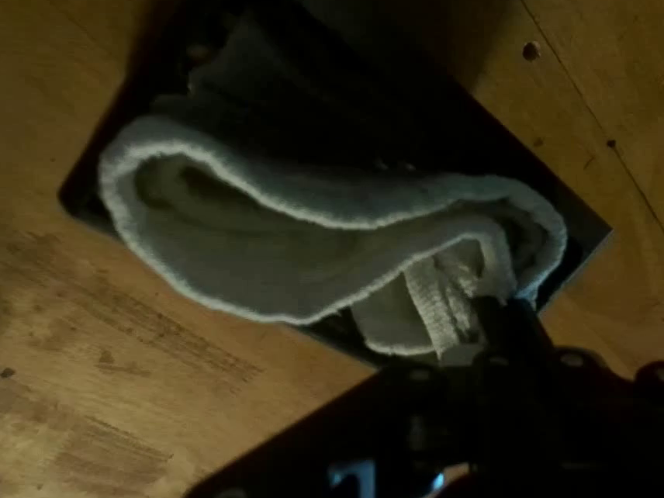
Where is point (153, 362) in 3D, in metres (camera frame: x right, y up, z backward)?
(-0.093, -0.060, -0.313)

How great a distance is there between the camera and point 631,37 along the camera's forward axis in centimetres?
27.6

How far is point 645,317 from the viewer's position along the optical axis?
369mm

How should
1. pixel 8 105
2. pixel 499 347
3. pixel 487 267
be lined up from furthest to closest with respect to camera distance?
pixel 8 105 > pixel 487 267 > pixel 499 347

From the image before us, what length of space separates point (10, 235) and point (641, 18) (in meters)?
0.32

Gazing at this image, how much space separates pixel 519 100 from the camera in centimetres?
28.0

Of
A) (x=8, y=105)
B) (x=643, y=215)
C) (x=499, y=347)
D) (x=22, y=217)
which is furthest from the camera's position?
(x=643, y=215)

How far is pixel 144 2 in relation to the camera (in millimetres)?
237

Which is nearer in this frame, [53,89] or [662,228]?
[53,89]

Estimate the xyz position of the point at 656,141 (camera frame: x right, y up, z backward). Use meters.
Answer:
(0.185, 0.062, -0.307)

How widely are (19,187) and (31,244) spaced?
0.03 m

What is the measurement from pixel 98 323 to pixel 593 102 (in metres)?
0.28

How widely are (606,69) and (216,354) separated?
25.5 cm

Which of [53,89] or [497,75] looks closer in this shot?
[53,89]

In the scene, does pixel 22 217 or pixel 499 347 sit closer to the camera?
pixel 499 347

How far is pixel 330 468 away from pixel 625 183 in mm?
290

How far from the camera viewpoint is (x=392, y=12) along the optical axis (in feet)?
0.83

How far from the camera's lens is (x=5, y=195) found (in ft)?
0.86

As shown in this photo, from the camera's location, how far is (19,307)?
286 mm

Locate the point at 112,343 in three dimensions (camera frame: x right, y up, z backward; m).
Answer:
(-0.110, -0.048, -0.303)

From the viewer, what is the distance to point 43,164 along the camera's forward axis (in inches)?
10.18

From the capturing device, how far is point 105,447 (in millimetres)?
331

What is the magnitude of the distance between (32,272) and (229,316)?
0.09 meters
